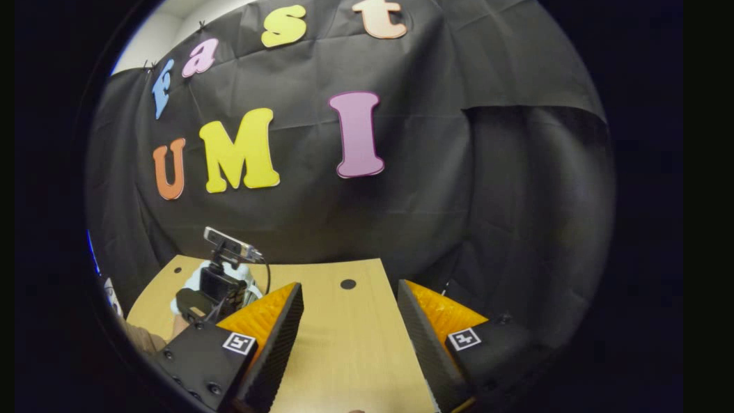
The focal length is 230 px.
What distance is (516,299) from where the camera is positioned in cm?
67.3

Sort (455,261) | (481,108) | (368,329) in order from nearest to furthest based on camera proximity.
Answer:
1. (368,329)
2. (481,108)
3. (455,261)

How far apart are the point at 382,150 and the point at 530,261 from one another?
0.682 m

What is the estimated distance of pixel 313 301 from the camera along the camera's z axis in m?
0.663

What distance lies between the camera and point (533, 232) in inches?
24.29

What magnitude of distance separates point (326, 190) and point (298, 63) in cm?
52.2

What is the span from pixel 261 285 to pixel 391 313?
1.570 feet

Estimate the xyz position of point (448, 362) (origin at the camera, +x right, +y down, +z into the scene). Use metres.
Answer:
(0.032, 0.064, 0.061)

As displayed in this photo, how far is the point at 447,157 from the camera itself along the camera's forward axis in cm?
80.4

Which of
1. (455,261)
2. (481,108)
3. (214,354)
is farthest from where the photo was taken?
(455,261)

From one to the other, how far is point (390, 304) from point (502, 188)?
598 mm

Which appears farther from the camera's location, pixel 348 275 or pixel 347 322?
pixel 348 275

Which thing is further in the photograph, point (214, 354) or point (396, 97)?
point (396, 97)

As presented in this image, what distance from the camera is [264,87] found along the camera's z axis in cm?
62.7

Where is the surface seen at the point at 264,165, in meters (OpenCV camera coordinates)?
(-0.340, -0.160, 0.701)

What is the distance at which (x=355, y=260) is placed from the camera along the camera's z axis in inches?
34.36

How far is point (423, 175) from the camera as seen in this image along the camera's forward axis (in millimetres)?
811

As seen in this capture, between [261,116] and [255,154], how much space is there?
14.9cm

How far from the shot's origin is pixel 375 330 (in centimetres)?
55.1

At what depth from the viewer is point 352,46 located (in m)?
0.616

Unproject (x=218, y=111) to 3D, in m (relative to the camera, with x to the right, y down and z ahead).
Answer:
(-0.528, -0.400, 0.635)

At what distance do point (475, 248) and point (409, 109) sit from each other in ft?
2.246

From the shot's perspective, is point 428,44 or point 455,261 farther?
point 455,261
